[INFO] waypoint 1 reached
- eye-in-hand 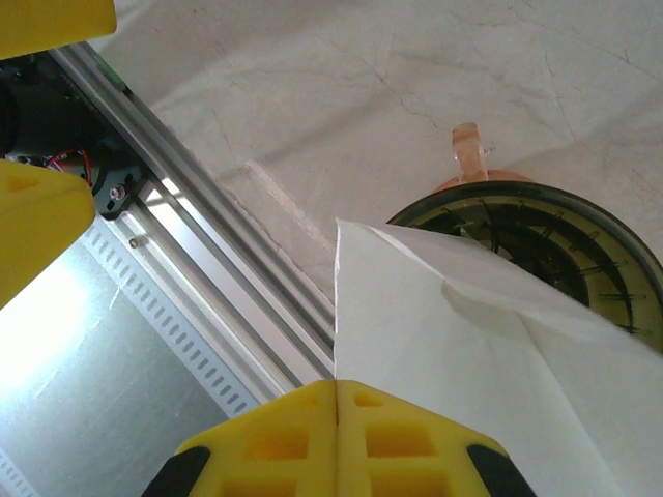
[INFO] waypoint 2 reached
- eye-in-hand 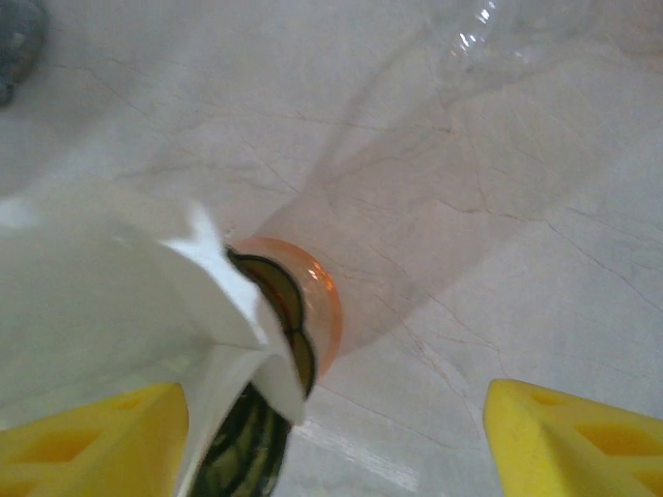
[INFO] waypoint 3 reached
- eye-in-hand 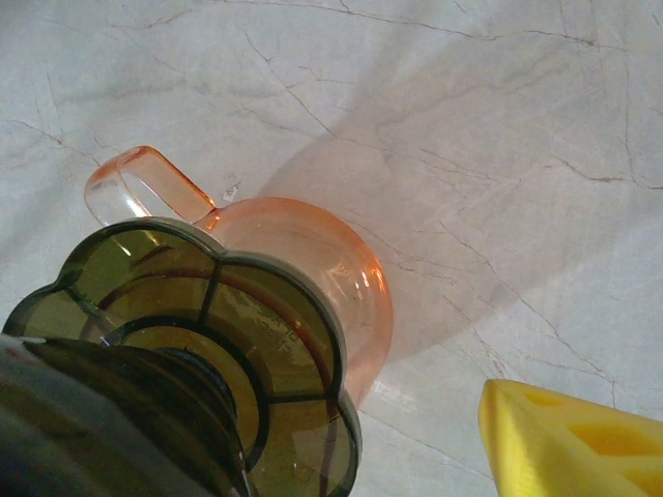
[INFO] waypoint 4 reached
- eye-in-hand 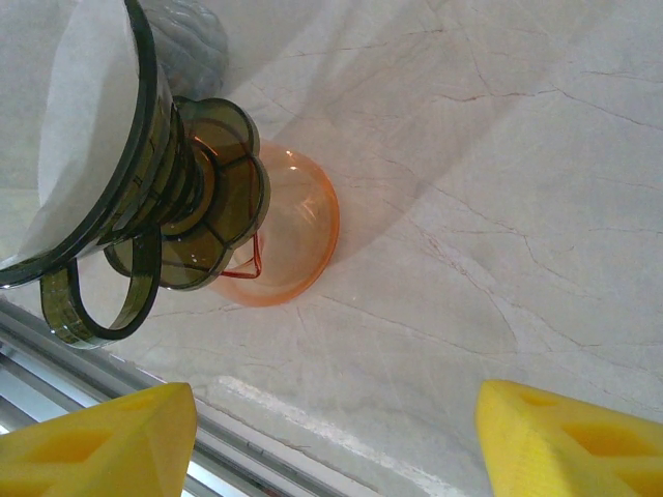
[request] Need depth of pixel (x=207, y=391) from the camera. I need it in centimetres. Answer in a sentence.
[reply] I'd say 27.2 centimeters.
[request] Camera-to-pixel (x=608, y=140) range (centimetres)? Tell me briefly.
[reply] Somewhere near 21.5 centimeters.
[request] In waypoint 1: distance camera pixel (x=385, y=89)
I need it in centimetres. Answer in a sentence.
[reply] Pixel (x=385, y=89) sits about 28.8 centimeters away.
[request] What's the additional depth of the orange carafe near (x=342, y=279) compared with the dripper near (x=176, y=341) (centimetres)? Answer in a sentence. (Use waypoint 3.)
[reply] The gap is 8.6 centimeters.
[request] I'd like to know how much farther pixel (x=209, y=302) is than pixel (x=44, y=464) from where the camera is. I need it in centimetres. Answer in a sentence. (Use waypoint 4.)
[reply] Pixel (x=209, y=302) sits 22.3 centimeters further back.
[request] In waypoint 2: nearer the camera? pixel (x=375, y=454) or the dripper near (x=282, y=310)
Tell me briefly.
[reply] Going with the dripper near (x=282, y=310).
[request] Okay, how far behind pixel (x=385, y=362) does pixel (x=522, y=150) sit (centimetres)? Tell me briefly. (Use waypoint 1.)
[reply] Around 12.1 centimeters deeper.
